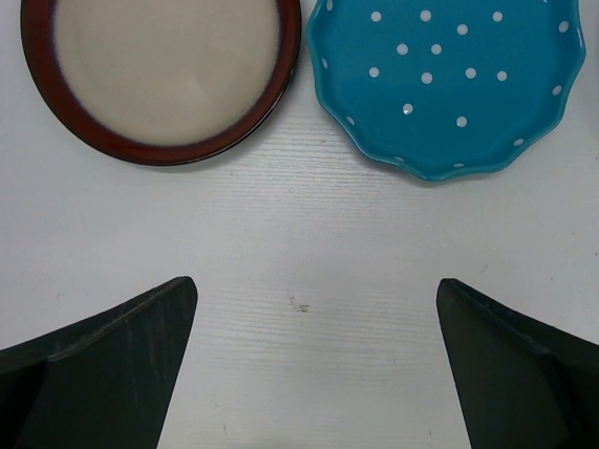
[INFO] claw tip to the maroon-rimmed cream plate seen at 163,64 distance: 0.244 metres
[INFO] distance from fingertips to the blue dotted plate seen at 446,69: 0.228 metres
